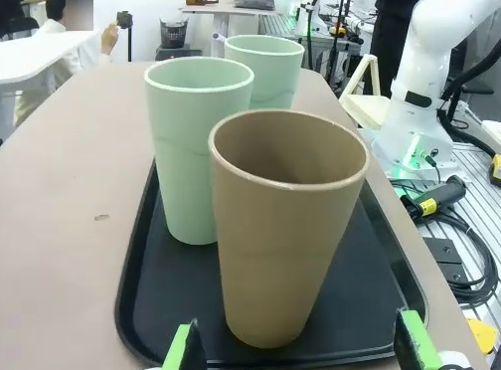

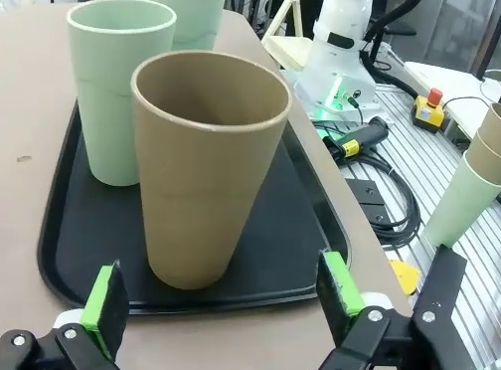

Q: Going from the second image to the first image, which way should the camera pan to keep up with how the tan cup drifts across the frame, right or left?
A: Right
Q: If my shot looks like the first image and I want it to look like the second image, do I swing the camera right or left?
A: Right
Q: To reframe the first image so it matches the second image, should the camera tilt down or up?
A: Down
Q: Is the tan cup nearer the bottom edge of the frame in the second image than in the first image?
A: No
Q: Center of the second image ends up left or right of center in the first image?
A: Right
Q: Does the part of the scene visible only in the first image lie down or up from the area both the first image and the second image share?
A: Up
